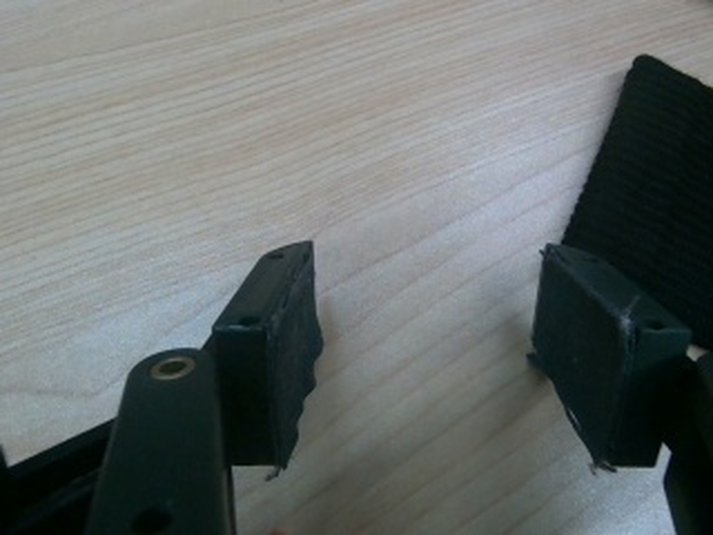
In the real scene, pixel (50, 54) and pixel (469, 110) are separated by 12.8 cm, point to point.
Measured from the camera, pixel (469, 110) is 13.7 cm away.
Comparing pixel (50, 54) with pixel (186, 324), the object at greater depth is pixel (50, 54).
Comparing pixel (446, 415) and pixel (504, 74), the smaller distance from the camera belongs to pixel (446, 415).
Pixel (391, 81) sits 14.2 cm from the camera.
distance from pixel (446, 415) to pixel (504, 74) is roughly 10.0 cm
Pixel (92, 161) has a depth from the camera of 13.5 cm.
